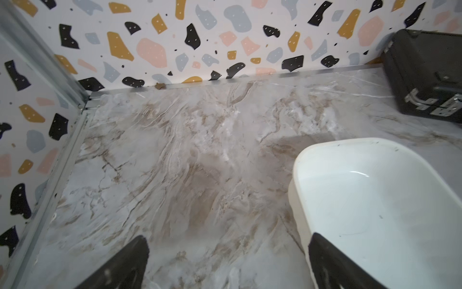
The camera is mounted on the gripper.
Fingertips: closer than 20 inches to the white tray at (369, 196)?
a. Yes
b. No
a.
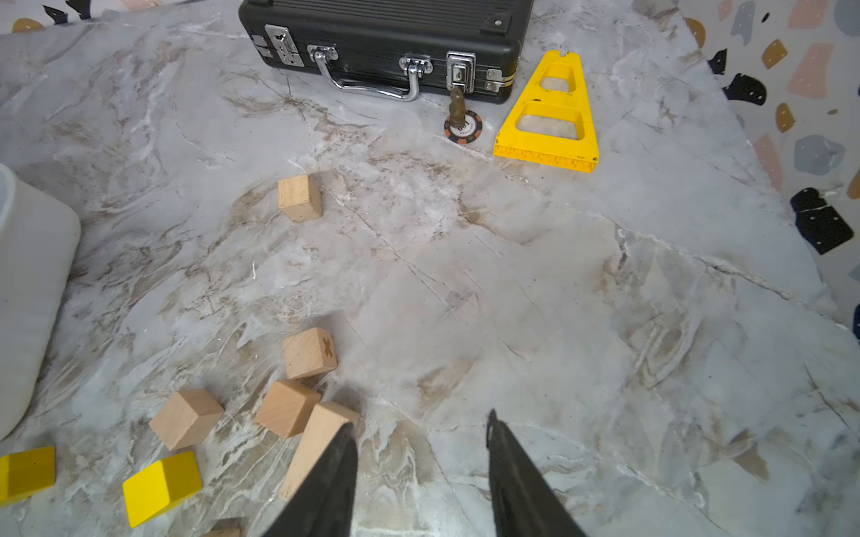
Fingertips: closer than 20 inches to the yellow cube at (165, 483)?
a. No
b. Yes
b.
